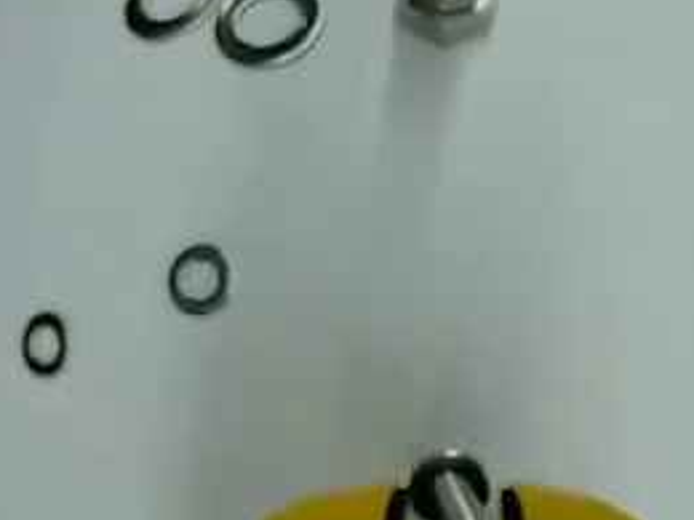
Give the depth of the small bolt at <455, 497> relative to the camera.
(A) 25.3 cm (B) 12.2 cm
(B) 12.2 cm
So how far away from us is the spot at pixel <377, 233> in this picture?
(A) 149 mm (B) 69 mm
(A) 149 mm
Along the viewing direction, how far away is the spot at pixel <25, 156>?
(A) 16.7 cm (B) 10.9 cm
(A) 16.7 cm
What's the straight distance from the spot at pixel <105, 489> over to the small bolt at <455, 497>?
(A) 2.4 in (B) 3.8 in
(B) 3.8 in
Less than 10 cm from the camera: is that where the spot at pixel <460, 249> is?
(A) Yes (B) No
(B) No
